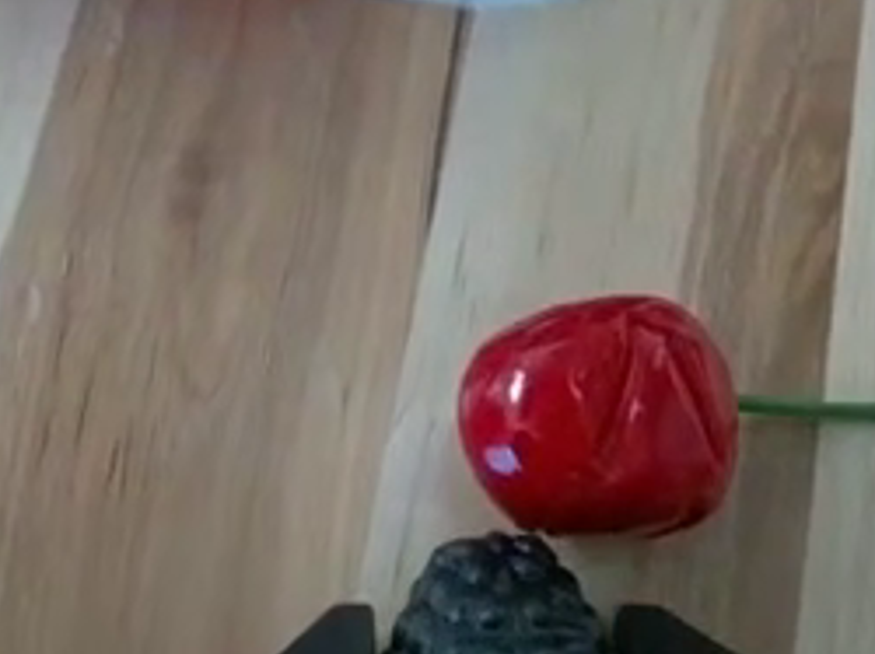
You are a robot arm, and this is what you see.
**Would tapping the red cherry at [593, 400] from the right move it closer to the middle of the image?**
yes

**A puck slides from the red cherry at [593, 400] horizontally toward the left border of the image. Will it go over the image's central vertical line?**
yes

